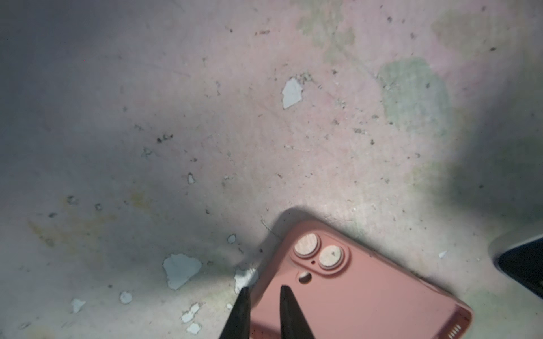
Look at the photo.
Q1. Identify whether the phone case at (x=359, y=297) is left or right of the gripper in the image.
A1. right

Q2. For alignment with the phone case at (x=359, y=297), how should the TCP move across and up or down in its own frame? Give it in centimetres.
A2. right by 6.2 cm, down by 2.6 cm

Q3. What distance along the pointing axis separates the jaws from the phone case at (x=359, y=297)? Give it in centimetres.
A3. 1.6 cm

